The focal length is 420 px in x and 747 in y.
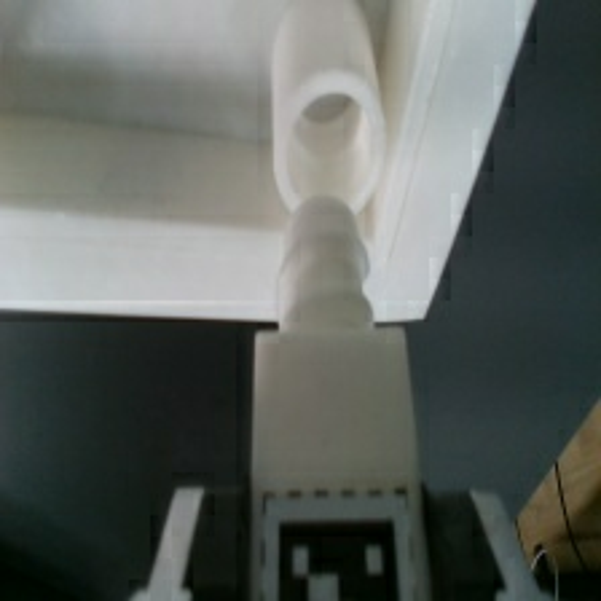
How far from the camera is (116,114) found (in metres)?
0.139

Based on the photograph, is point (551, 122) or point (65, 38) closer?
point (65, 38)

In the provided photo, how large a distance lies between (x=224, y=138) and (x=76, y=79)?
0.151 ft

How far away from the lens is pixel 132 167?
13.5cm

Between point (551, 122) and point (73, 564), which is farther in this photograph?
point (73, 564)

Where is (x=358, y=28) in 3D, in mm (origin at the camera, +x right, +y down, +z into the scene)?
(15, -43, 121)

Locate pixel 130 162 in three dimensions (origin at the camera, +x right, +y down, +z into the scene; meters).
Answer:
(-0.056, -0.024, 0.136)

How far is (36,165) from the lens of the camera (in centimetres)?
13.1

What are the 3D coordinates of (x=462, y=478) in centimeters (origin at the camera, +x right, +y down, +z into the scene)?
(10.4, 6.8, 28.1)

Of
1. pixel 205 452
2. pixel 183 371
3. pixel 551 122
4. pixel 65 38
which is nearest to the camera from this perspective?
pixel 65 38

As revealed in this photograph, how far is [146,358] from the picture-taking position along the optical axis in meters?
0.201

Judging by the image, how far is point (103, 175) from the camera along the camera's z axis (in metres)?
0.133

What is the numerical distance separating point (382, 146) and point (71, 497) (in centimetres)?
22.8

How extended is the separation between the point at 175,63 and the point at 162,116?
0.51 inches

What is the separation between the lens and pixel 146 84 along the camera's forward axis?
135 mm

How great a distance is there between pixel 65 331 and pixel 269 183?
110 mm

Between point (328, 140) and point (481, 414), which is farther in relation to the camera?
point (481, 414)

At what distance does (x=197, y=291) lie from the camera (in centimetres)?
14.2

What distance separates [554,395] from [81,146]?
249 mm

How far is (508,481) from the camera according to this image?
28.9 cm

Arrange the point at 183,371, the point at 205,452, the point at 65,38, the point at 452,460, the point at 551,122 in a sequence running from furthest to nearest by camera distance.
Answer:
the point at 452,460 > the point at 205,452 > the point at 183,371 > the point at 551,122 > the point at 65,38

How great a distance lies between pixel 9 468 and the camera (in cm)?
23.4

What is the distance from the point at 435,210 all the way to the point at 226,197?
0.067m
